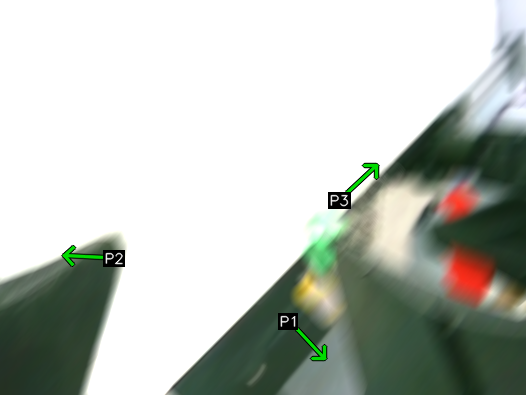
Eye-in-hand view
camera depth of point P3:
485 millimetres.
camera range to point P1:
495 millimetres.
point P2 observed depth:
111 millimetres.
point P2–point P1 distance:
461 millimetres.
